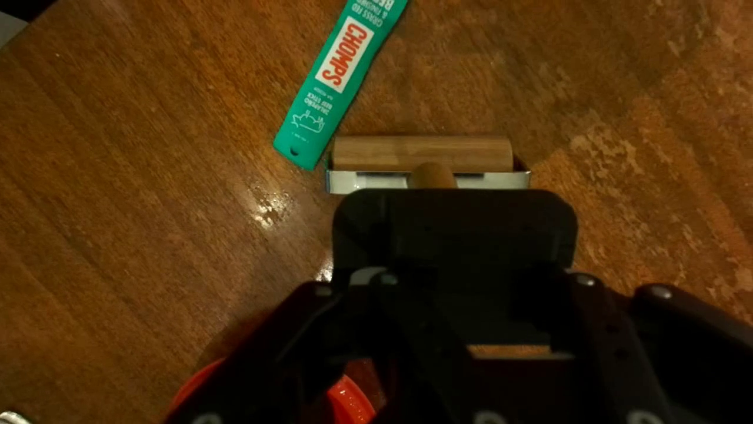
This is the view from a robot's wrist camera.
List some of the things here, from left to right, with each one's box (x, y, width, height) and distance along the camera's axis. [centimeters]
shiny metal object: [325, 169, 206, 25], 24.2 cm
wooden handled metal scraper: [326, 136, 204, 58], 24.2 cm

